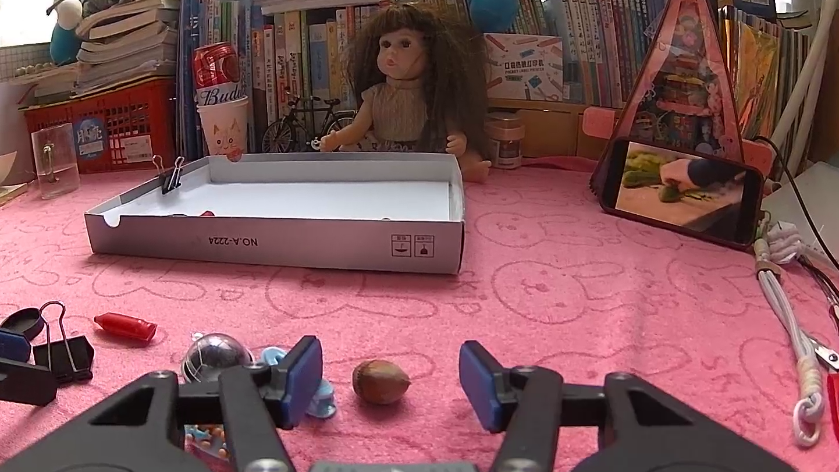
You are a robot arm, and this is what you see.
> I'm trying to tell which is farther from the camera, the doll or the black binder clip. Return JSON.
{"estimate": "doll"}
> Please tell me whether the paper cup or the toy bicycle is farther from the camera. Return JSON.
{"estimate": "toy bicycle"}
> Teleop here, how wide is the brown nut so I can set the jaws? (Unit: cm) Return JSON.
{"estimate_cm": 2.3}
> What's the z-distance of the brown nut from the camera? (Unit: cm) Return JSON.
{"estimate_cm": 16.5}
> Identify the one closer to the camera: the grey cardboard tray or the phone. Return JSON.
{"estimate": "grey cardboard tray"}
